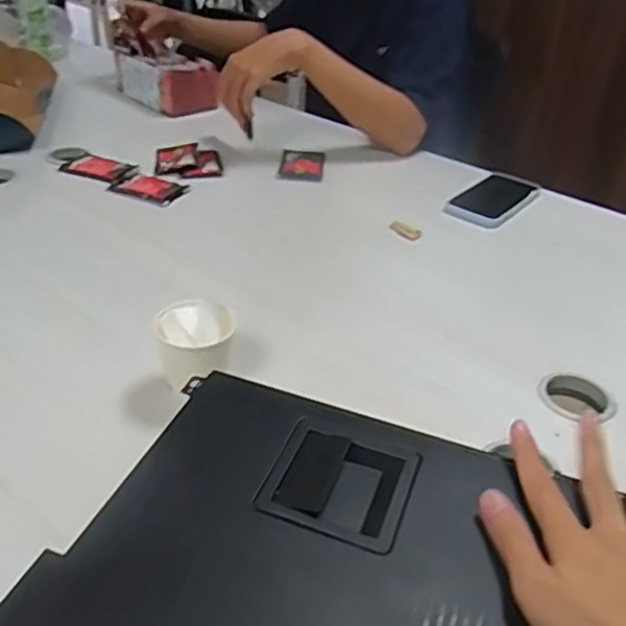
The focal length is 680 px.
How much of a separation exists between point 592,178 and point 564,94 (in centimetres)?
23.0

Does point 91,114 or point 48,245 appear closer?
point 48,245

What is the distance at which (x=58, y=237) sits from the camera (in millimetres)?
941

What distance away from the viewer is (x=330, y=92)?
3.189 ft

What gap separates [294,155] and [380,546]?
0.782 metres

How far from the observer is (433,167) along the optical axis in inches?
40.96

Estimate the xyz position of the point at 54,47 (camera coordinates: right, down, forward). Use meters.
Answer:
(-0.556, -0.572, 1.440)

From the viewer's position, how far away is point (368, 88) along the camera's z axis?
3.304 feet

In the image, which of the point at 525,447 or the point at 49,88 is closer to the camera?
the point at 525,447

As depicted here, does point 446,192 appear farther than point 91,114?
No

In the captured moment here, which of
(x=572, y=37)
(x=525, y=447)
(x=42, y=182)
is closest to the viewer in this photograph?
(x=525, y=447)

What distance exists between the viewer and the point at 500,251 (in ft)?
2.883

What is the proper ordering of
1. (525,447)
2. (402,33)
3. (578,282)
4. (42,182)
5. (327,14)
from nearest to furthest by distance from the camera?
(525,447), (578,282), (42,182), (402,33), (327,14)

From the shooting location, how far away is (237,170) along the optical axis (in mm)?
1009

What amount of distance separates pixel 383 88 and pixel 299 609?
83.7cm

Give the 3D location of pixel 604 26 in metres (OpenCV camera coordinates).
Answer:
(0.712, -0.699, 1.649)

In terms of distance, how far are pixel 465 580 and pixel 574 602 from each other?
5.9 centimetres

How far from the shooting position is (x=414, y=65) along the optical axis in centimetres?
110.9

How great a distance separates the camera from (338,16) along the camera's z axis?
1281 millimetres

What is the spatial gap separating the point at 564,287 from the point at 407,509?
0.518 m

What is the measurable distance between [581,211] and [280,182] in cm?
42.7

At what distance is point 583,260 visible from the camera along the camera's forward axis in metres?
0.856

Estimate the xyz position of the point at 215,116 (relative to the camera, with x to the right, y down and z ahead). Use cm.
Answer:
(-17.7, -35.6, 121.7)
